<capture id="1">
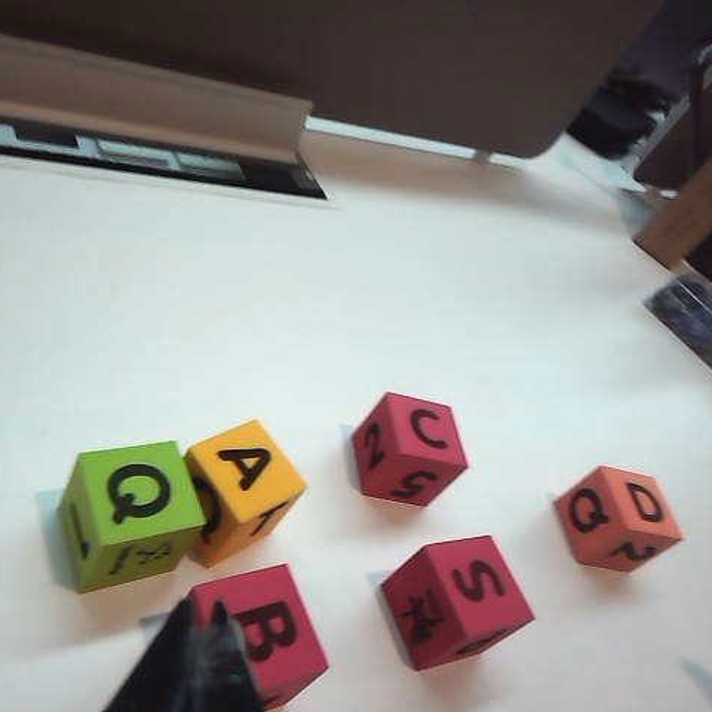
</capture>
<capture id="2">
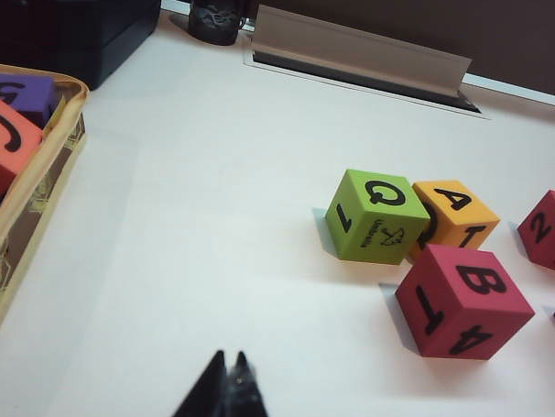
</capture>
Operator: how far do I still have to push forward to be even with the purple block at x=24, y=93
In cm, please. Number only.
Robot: 21.7
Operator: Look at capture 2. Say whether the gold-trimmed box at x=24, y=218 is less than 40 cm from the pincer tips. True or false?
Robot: true
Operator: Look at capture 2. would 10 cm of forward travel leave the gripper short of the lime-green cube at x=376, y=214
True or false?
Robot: true
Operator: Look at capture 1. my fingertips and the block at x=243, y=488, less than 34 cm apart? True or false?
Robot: true
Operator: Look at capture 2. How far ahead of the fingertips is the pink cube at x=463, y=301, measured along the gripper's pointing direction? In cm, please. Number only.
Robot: 11.5
